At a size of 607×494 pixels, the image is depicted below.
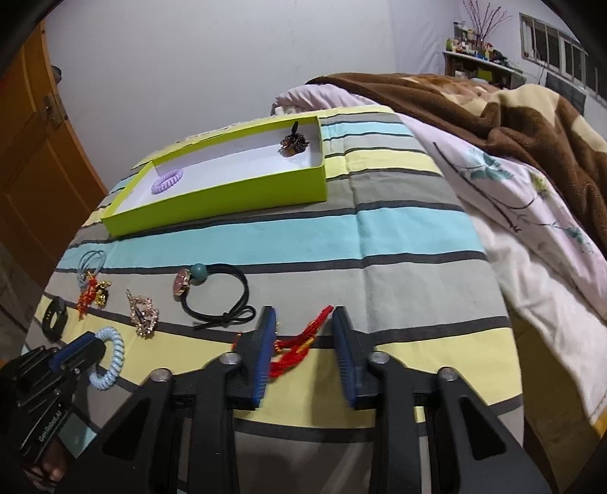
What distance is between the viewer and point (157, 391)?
56mm

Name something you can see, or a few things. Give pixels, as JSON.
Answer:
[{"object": "red knotted cord bracelet", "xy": [300, 348]}]

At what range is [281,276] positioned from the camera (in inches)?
6.01

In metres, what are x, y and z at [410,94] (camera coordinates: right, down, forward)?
(0.276, -0.408, 0.444)

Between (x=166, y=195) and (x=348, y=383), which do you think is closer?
(x=348, y=383)

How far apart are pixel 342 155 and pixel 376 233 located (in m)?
0.125

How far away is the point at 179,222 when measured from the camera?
214 millimetres

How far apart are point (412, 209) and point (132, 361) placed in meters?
0.242

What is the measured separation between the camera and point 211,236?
0.628 ft

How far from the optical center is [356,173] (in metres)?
0.208

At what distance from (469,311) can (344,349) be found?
8.4cm

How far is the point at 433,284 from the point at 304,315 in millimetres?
80

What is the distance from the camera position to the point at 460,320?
0.107 metres

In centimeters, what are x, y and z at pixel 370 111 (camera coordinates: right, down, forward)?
(11.6, -24.5, 33.2)

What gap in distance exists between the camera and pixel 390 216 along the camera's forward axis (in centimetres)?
16.6

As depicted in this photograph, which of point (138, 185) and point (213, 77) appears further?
point (213, 77)

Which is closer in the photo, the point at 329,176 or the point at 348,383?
the point at 348,383

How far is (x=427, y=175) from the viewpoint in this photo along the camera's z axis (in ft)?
0.631
